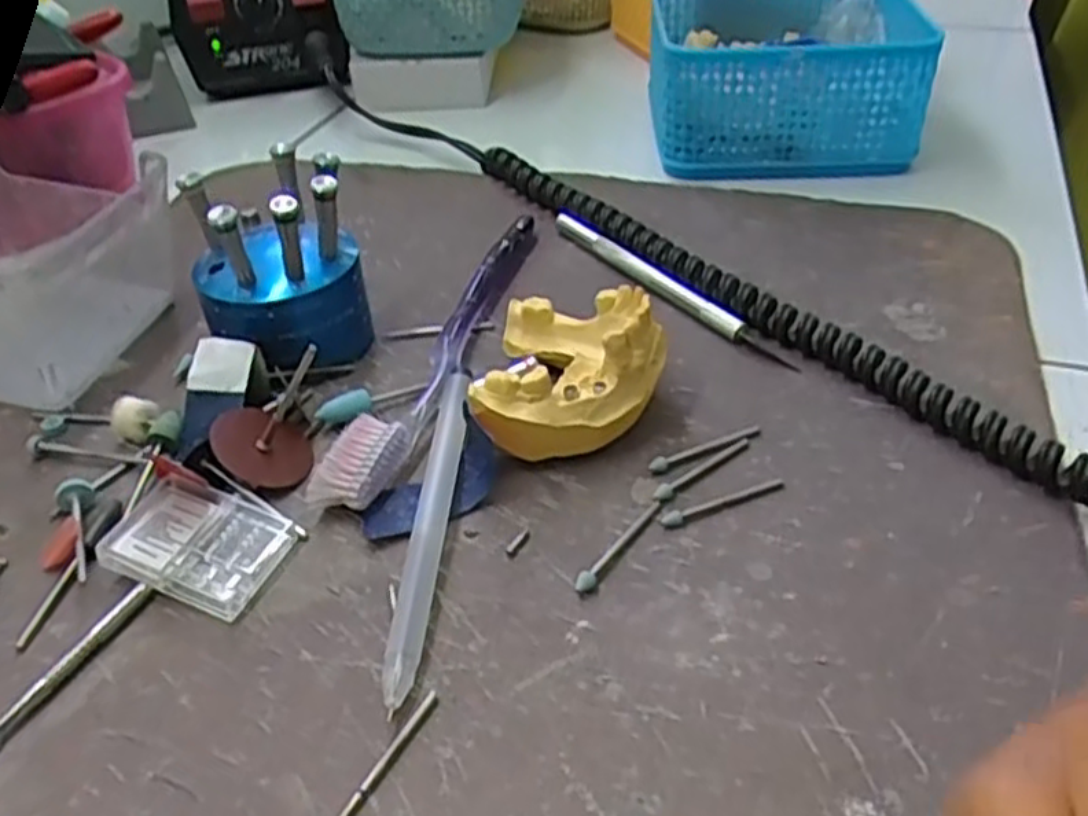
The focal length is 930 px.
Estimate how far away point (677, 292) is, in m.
0.37
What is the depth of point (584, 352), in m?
0.29
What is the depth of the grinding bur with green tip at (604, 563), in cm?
26.6
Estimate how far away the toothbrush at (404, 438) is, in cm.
34.3
